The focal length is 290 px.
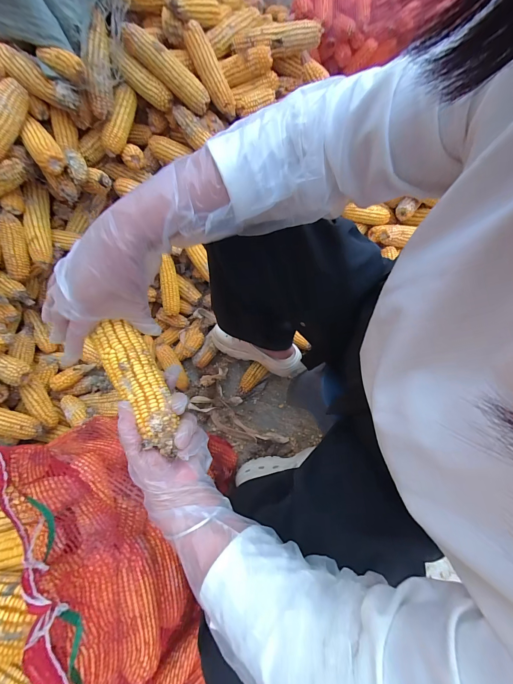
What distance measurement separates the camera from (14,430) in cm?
63.0

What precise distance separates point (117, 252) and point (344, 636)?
36.9cm

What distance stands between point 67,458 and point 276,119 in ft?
1.665

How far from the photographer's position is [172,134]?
2.486ft

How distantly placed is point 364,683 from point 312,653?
0.129 ft

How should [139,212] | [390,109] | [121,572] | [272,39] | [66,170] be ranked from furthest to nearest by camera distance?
[272,39], [66,170], [121,572], [139,212], [390,109]

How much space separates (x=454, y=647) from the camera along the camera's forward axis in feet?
0.532

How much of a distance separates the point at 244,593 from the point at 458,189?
353mm

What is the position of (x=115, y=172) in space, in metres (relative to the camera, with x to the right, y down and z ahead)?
(-0.364, -0.439, 0.760)

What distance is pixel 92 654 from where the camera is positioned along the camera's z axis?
31.1cm

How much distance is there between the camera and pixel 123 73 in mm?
637

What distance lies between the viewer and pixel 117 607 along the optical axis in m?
0.344

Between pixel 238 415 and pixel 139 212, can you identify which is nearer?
pixel 139 212

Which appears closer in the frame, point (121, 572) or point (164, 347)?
point (121, 572)

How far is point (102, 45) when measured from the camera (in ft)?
1.998

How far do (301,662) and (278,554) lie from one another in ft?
0.242

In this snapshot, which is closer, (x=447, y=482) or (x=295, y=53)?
(x=447, y=482)

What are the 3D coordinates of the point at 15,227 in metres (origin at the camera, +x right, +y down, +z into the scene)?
(-0.544, -0.259, 0.662)

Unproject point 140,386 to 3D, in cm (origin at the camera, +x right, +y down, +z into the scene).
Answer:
(-13.0, 5.0, 32.9)

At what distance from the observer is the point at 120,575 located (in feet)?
1.166

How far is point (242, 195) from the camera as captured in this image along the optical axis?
0.291m

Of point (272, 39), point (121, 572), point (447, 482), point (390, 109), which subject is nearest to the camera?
point (447, 482)

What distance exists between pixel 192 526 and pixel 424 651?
0.661 feet
